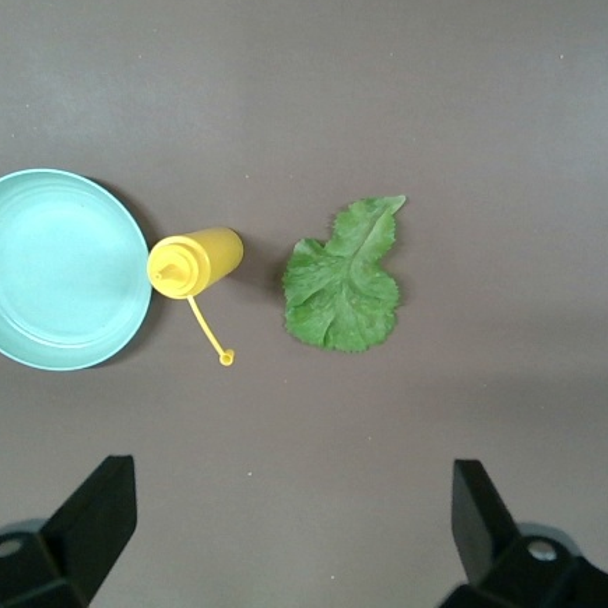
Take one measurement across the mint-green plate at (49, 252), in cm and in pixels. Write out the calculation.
Real size ≈ 19.8 cm
Edge pixels: (50, 169), (50, 369)
Size in pixels = 369 - 169 = 200 px
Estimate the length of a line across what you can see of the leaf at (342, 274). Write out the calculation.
Real size ≈ 14.1 cm
Edge pixels: (337, 349), (347, 208)
Size in pixels = √((347 - 337)² + (349 - 208)²) = 141 px
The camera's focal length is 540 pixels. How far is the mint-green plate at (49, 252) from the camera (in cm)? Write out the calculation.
Distance = focal length · real size / size in pixels = 540 · 19.8 / 200 = 53.5 cm
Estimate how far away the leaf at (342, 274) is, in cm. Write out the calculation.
Distance = focal length · real size / size in pixels = 540 · 14.1 / 141 = 54.0 cm
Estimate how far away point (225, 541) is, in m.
0.594
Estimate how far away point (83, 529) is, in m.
0.118
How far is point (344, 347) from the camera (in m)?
0.547
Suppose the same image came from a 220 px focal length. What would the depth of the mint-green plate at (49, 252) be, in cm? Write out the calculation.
Distance = focal length · real size / size in pixels = 220 · 19.8 / 200 = 21.8 cm
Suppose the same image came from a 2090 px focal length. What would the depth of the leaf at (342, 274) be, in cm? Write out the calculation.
Distance = focal length · real size / size in pixels = 2090 · 14.1 / 141 = 209.0 cm
